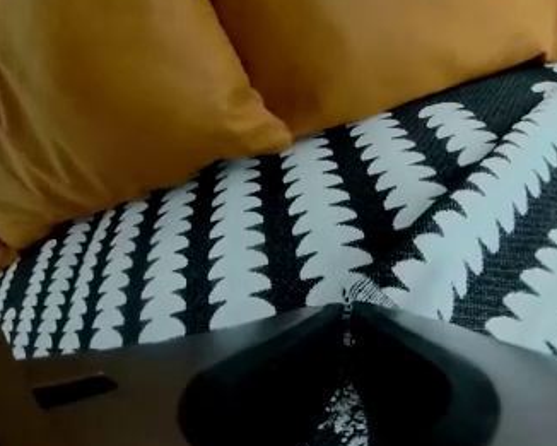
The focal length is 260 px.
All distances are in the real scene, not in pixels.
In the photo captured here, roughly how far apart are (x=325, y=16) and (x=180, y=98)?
0.395ft

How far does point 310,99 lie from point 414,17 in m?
0.110

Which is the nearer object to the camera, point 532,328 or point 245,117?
point 532,328

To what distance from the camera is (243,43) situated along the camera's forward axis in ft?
0.551

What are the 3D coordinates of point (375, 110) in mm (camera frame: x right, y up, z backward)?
(83, 99, -201)

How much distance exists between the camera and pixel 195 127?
19.2 centimetres

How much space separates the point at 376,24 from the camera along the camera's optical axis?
0.147m

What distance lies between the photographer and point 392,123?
0.624ft

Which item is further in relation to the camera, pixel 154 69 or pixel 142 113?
pixel 142 113

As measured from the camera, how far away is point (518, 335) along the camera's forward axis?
3.74 inches

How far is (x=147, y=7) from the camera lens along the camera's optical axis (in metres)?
0.130

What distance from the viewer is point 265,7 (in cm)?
14.5

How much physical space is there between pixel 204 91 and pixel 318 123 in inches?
3.87

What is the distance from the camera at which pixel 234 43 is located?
0.554 feet

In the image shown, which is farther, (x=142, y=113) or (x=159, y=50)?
(x=142, y=113)

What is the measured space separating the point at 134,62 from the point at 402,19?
20.2 cm

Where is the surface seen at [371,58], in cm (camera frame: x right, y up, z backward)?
(6.8, 12.8, -16.6)

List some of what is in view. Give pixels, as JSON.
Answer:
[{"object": "smaller cushion", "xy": [77, 57]}]
